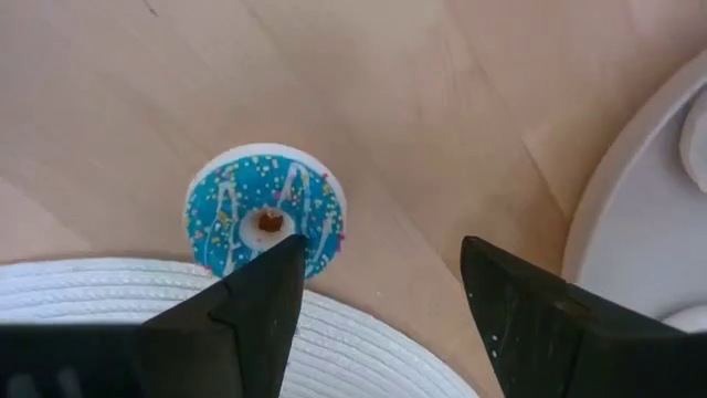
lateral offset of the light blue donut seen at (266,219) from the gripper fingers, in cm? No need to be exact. left 4
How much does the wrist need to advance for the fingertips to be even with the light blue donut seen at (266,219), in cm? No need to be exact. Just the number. 1
